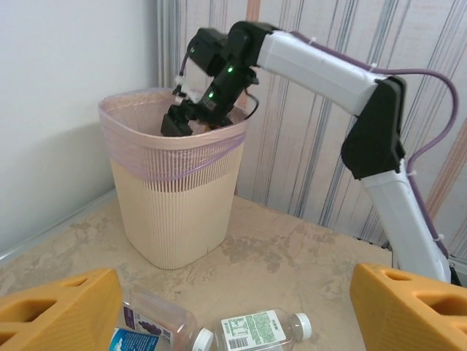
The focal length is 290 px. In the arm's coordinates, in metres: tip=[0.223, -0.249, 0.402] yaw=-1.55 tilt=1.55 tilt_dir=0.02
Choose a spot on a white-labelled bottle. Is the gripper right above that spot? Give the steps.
White-labelled bottle: at (259, 330)
Spot straight below the gripper: below the image
Offset right in the image ~ 0.071 m
Offset up in the image ~ 0.216 m
Image right, in the arm's axes = (cos(yaw), sin(yaw)) = (cos(-1.55), sin(-1.55)) = (0.021, -1.000)
Image up, in the arm's axes = (-sin(yaw), cos(yaw)) = (1.000, 0.021)
Move = offset right * image right + offset up * image up = 0.071 * (0.021, -1.000) + 0.216 * (1.000, 0.021) = (0.217, -0.066) m
New position = tip + move = (0.223, -0.249) + (0.217, -0.066) = (0.440, -0.315) m
Distance to move = sqrt(0.217**2 + (-0.066)**2) = 0.227 m
Lined up (within 0.02 m)? 0.227 >= 0.02, so no
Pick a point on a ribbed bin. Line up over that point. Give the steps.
Ribbed bin: at (175, 204)
Spot straight below the gripper: below the image
Offset right in the image ~ -0.083 m
Offset up in the image ~ 0.349 m
Image right, in the arm's axes = (cos(yaw), sin(yaw)) = (cos(-1.55), sin(-1.55)) = (0.021, -1.000)
Image up, in the arm's axes = (-sin(yaw), cos(yaw)) = (1.000, 0.021)
Move = offset right * image right + offset up * image up = -0.083 * (0.021, -1.000) + 0.349 * (1.000, 0.021) = (0.347, 0.090) m
New position = tip + move = (0.223, -0.249) + (0.347, 0.090) = (0.570, -0.159) m
Distance to move = sqrt(0.347**2 + 0.090**2) = 0.358 m
Lined up to begin with (within 0.02 m)? 0.358 >= 0.02, so no
